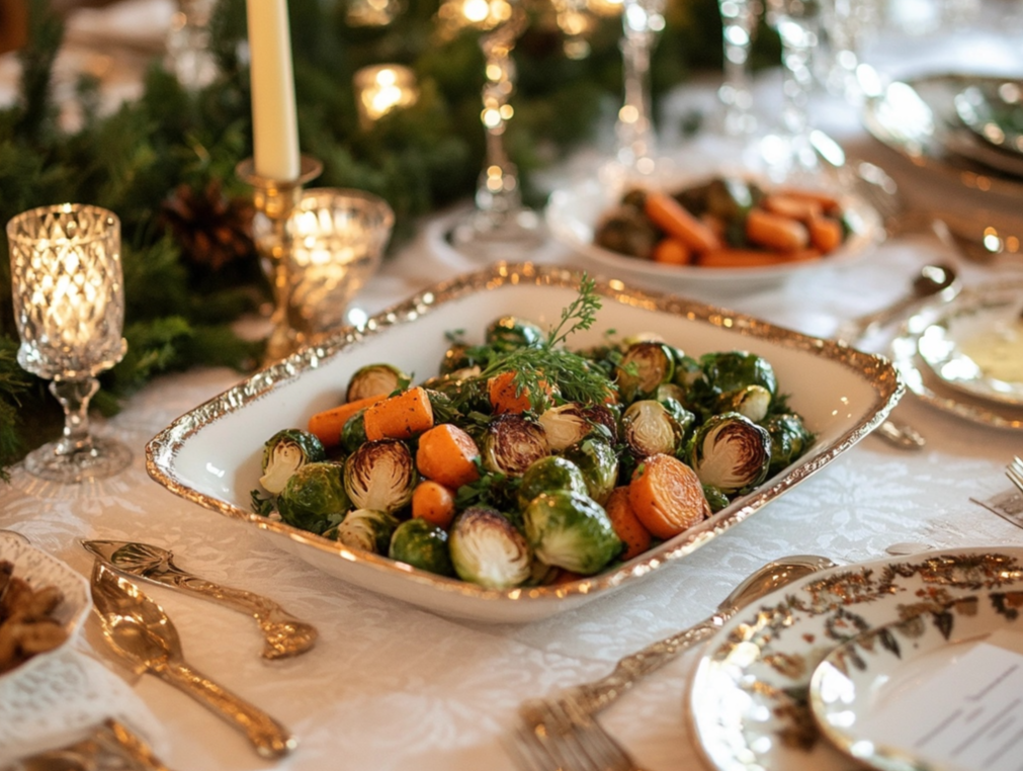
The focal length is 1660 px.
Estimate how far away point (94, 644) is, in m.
0.660
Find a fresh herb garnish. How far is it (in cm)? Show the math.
Position in the image: (556, 359)
Edge pixels: (517, 391), (599, 309)
Size in pixels = √((599 - 517)² + (391 - 309)²) = 116 px
True size ≈ 5.0 cm
Distance from the camera = focal length × true size / size in pixels = 1660 × 5.0 / 116 = 71.6 cm
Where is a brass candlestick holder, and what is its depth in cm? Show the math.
Position in the image: (278, 248)
Edge pixels: (276, 180), (282, 358)
Size in pixels = √((282 - 276)² + (358 - 180)²) = 178 px
True size ≈ 9.2 cm
Distance from the camera = focal length × true size / size in pixels = 1660 × 9.2 / 178 = 85.8 cm
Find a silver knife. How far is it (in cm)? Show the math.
Position in the image: (242, 600)
Edge pixels: (82, 541), (313, 644)
Size in pixels = √((313 - 82)² + (644 - 541)²) = 253 px
True size ≈ 10.4 cm
Distance from the camera = focal length × true size / size in pixels = 1660 × 10.4 / 253 = 68.2 cm
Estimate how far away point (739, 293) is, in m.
0.961
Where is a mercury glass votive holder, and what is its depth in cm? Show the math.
Position in the image: (330, 255)
Edge pixels: (296, 345), (352, 191)
Size in pixels = √((352 - 296)² + (345 - 191)²) = 164 px
True size ≈ 9.0 cm
Distance from the camera = focal length × true size / size in pixels = 1660 × 9.0 / 164 = 91.1 cm
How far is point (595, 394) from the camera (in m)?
0.716
